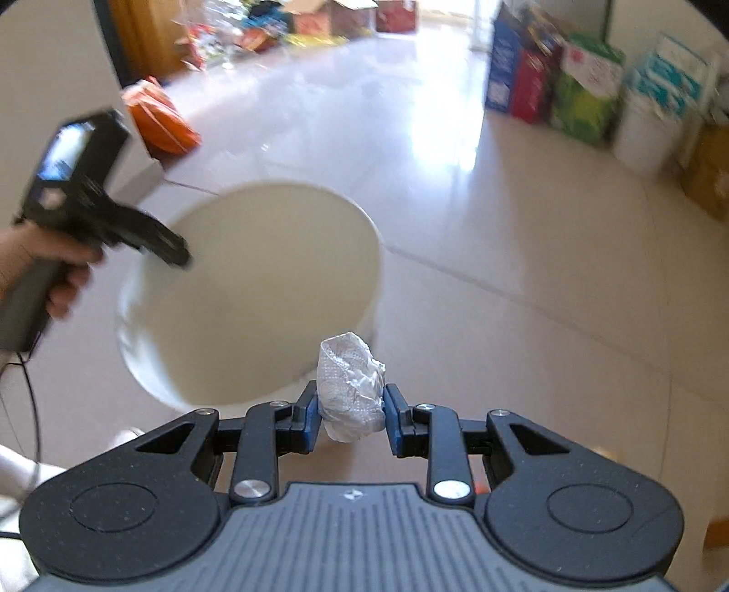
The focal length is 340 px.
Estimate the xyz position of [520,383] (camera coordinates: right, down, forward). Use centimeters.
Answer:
(24.3, 10.6, 45.3)

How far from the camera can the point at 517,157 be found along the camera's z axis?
0.765 meters

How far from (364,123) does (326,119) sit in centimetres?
11.5

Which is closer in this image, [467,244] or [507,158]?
[467,244]

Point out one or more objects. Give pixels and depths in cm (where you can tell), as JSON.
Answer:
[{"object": "white bucket", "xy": [254, 291]}, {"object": "crumpled white tissue", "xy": [350, 387], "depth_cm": 11.5}]

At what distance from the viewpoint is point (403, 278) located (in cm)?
56.0

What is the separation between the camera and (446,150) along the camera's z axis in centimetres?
77.0

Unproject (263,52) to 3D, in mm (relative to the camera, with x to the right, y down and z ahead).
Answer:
(-563, -1563, 1520)

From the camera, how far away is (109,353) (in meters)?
0.487

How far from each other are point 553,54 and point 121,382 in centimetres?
132.4

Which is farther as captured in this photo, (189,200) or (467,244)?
(189,200)

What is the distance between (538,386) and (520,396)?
0.123ft

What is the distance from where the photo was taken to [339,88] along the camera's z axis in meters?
1.042

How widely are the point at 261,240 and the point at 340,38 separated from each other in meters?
1.889

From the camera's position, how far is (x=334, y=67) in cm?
122.4

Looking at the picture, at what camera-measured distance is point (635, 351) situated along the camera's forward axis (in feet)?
1.504

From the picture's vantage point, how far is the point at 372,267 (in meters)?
0.258

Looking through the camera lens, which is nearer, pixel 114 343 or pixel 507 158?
pixel 114 343
